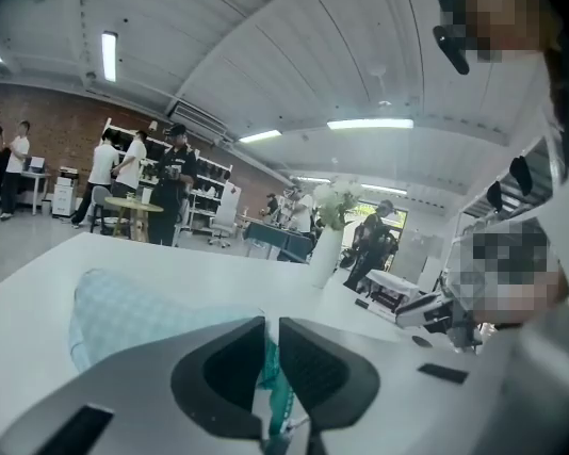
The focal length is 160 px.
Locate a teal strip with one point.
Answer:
(273, 373)

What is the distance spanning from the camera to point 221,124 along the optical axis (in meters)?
3.361

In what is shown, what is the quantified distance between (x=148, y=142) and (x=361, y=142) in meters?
4.305

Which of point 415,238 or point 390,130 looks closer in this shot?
point 390,130

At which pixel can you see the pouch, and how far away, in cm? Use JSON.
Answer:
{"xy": [139, 313], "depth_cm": 14.0}

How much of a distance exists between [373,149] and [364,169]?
1.035 m

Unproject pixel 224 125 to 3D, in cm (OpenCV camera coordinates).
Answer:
(-139.3, -249.5, 340.8)

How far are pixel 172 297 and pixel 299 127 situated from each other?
346.3 cm

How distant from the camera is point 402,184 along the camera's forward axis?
3933 millimetres

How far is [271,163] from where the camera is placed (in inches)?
203.84

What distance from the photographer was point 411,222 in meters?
4.369

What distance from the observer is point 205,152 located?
3799mm

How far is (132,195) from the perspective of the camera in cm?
123.6

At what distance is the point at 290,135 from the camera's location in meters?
3.555

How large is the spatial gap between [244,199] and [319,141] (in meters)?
2.660

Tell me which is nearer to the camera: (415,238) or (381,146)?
(381,146)

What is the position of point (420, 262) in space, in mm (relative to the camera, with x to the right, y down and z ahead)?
(4050, 955, 3993)

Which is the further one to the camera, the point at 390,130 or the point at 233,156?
the point at 233,156

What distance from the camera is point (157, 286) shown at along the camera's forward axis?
0.696ft
